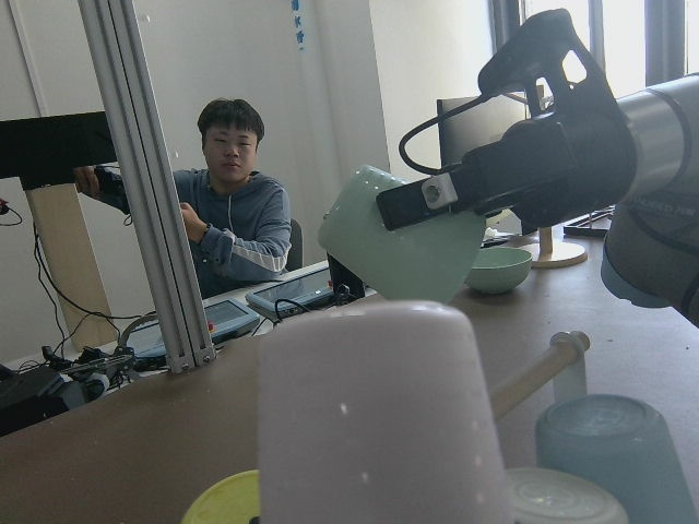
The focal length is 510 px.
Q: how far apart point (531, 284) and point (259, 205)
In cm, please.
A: About 102.9 cm.
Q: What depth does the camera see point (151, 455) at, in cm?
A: About 55.3 cm.
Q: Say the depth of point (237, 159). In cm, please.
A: About 166.2 cm.
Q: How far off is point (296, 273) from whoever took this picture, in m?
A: About 1.619 m.
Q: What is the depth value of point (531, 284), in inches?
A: About 35.4 in.
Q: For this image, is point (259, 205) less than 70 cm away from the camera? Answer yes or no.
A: No.
